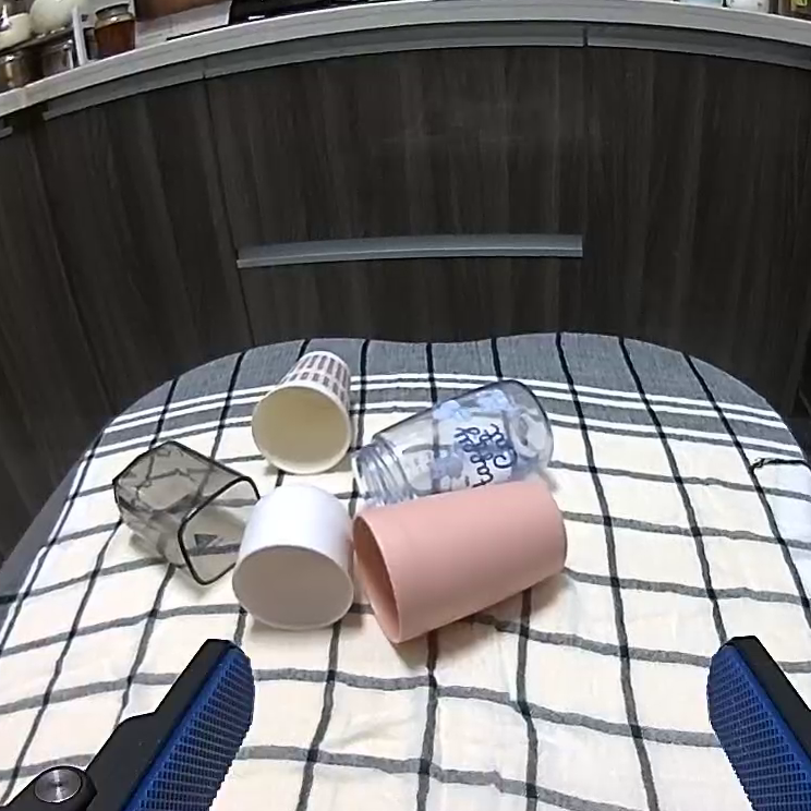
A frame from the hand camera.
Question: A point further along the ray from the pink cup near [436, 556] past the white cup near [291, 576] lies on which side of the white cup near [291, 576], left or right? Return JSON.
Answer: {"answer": "left"}

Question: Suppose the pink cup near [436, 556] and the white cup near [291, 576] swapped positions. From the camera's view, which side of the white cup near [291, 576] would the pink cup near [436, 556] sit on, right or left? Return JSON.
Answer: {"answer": "left"}

